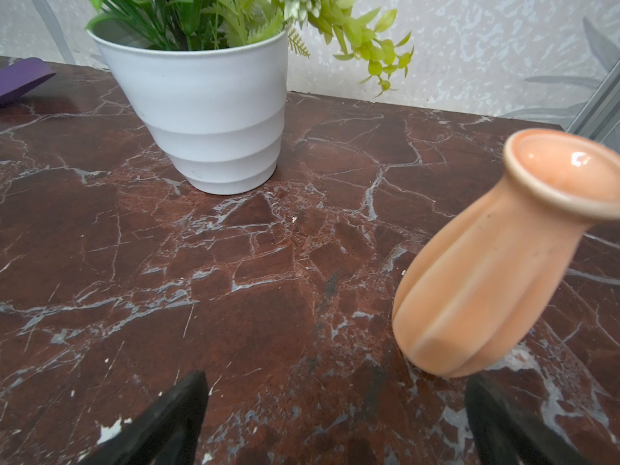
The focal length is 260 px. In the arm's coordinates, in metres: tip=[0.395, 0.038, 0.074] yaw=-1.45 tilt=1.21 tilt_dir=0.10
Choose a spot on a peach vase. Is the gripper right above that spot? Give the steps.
Peach vase: pixel (505, 262)
Spot straight below the gripper: (322, 420)
Gap right in the picture ≈ 0.060 m
Gap up in the picture ≈ 0.028 m
Picture right, in the arm's axes = (cos(yaw), sin(yaw)) = (cos(-1.45), sin(-1.45)) = (0.121, -0.993)
Picture up, in the arm's axes = (-sin(yaw), cos(yaw)) = (0.993, 0.121)
Move = gap right * picture right + gap up * picture up = 0.060 * (0.121, -0.993) + 0.028 * (0.993, 0.121) = (0.035, -0.056) m
Target = tip + move = (0.395, 0.038) + (0.035, -0.056) = (0.430, -0.018) m
Length of the move = sqrt(0.035^2 + (-0.056)^2) = 0.066 m
Lined up (within 0.02 m)? 0.066 >= 0.02, so no
